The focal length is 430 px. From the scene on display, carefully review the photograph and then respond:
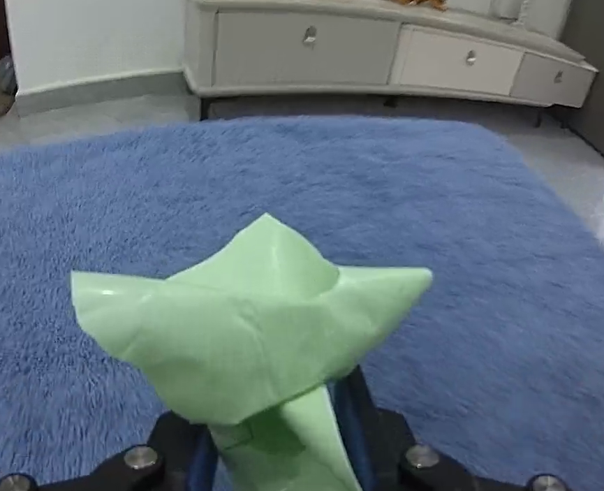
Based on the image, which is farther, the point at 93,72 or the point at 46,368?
the point at 93,72

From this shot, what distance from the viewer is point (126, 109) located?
1306 millimetres

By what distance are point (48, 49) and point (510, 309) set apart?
4.881 feet

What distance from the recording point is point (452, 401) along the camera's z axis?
0.177 m

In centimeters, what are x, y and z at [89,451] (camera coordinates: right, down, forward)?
(-8.2, 8.0, 13.8)

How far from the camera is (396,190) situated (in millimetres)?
290

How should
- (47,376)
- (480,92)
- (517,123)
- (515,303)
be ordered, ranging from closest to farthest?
(47,376) < (515,303) < (480,92) < (517,123)

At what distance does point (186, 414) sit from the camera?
0.081 m

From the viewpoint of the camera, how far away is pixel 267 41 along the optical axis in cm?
112.0

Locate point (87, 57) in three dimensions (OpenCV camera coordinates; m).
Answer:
(-0.708, -0.640, 1.211)

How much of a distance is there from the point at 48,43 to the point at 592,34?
92.68 inches

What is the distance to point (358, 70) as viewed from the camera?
51.01 inches

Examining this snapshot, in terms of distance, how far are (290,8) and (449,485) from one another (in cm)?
122.8

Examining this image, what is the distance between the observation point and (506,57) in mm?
1431

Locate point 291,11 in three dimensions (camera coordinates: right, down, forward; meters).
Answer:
(-0.023, -0.657, 1.077)

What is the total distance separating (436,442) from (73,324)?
0.566 ft

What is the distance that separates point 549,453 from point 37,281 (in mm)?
270

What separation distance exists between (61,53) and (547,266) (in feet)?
4.844

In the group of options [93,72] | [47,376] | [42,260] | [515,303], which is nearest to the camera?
[47,376]

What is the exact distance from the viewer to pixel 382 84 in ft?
4.469

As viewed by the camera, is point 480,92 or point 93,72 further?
point 480,92

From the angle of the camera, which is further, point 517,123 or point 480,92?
point 517,123

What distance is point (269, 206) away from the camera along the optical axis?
25.9cm
